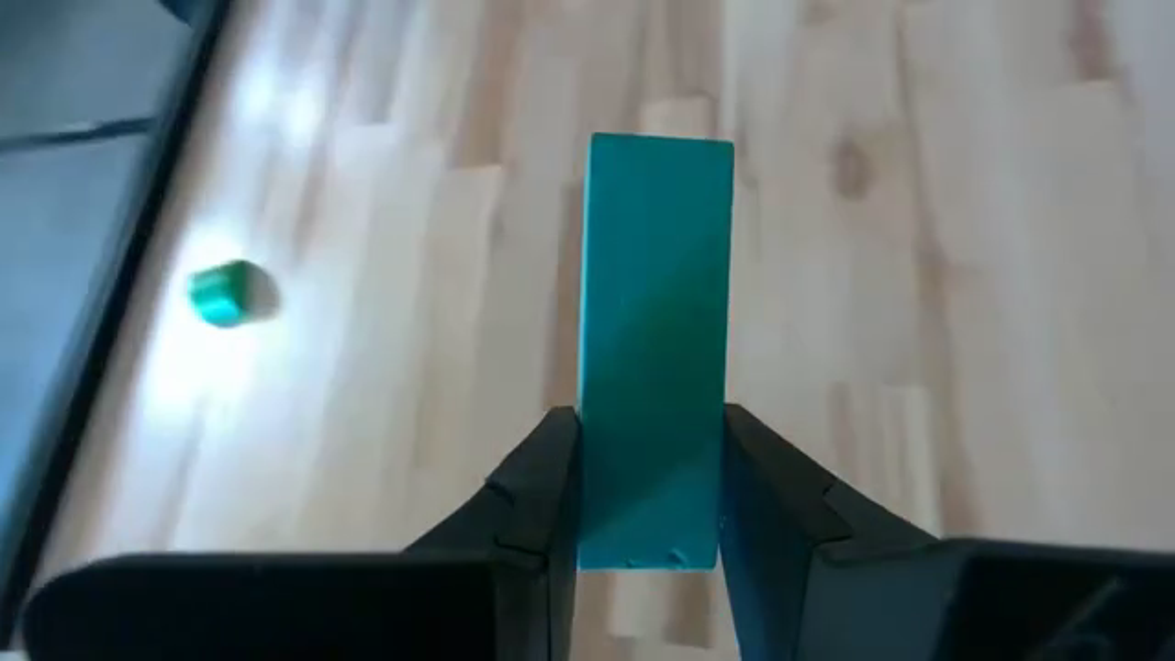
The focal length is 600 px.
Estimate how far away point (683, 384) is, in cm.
9.7
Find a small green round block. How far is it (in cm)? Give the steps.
Location: (217, 285)
Edge pixels: (215, 323), (220, 265)
Size in pixels = √((220 - 215)² + (323 - 265)²) = 58 px
True size ≈ 3.8 cm
Distance = focal length · true size / size in pixels = 600 · 3.8 / 58 = 39.3 cm
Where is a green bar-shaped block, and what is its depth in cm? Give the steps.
Location: (658, 177)
Edge pixels: (644, 568), (660, 139)
Size in pixels = √((660 - 644)² + (568 - 139)²) = 429 px
True size ≈ 7.0 cm
Distance = focal length · true size / size in pixels = 600 · 7.0 / 429 = 9.8 cm
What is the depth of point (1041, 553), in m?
0.04
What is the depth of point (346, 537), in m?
0.31
